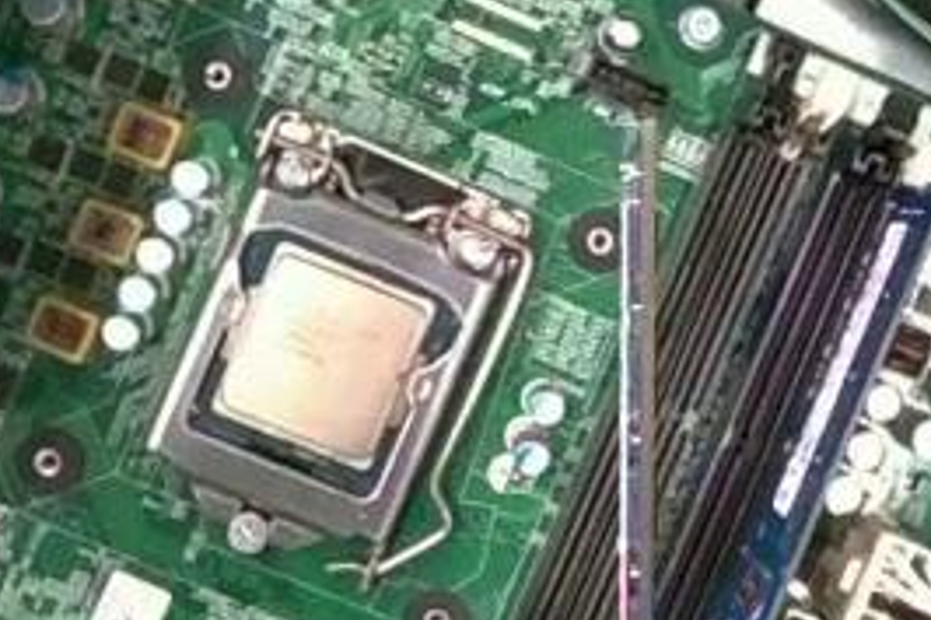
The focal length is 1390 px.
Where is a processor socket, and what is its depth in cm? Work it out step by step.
Pixel: (358, 317)
Edges: (269, 519), (414, 166)
Apparent size = √((414 - 269)² + (519 - 166)²) = 382 px
Real size ≈ 6.8 cm
Depth = focal length × real size / apparent size = 1390 × 6.8 / 382 = 24.7 cm
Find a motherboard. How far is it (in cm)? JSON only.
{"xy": [78, 471], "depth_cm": 24.7}
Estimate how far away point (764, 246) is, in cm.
25.5
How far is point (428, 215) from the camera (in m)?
0.251
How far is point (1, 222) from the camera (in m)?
0.247
